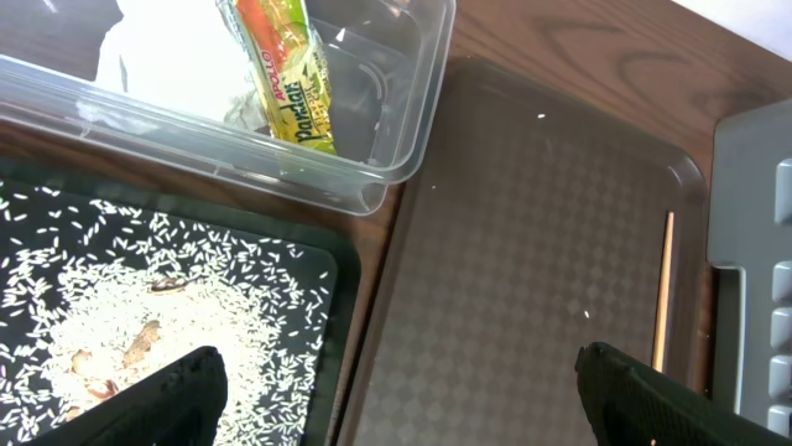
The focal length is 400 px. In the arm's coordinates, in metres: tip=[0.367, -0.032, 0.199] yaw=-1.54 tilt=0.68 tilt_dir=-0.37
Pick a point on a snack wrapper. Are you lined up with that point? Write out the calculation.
Snack wrapper: at (267, 24)
Going straight down, the gripper lands at: (311, 312)
Gap right in the picture ~ -0.041 m
Gap up in the picture ~ 0.183 m
Picture right, in the arm's axes = (cos(yaw), sin(yaw)) = (cos(-1.54), sin(-1.54)) = (0.031, -1.000)
Picture up, in the arm's axes = (-sin(yaw), cos(yaw)) = (1.000, 0.031)
Move = gap right * picture right + gap up * picture up = -0.041 * (0.031, -1.000) + 0.183 * (1.000, 0.031) = (0.182, 0.047) m
New position = tip + move = (0.367, -0.032) + (0.182, 0.047) = (0.549, 0.015) m
Distance to move = sqrt(0.182**2 + 0.047**2) = 0.188 m
Lined up (within 0.02 m)? 0.188 >= 0.02, so no
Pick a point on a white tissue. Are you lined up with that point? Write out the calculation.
White tissue: at (175, 61)
Going straight down, the gripper lands at: (311, 312)
Gap right in the picture ~ -0.101 m
Gap up in the picture ~ 0.168 m
Picture right, in the arm's axes = (cos(yaw), sin(yaw)) = (cos(-1.54), sin(-1.54)) = (0.031, -1.000)
Picture up, in the arm's axes = (-sin(yaw), cos(yaw)) = (1.000, 0.031)
Move = gap right * picture right + gap up * picture up = -0.101 * (0.031, -1.000) + 0.168 * (1.000, 0.031) = (0.165, 0.106) m
New position = tip + move = (0.367, -0.032) + (0.165, 0.106) = (0.532, 0.074) m
Distance to move = sqrt(0.165**2 + 0.106**2) = 0.196 m
Lined up (within 0.02 m)? 0.196 >= 0.02, so no
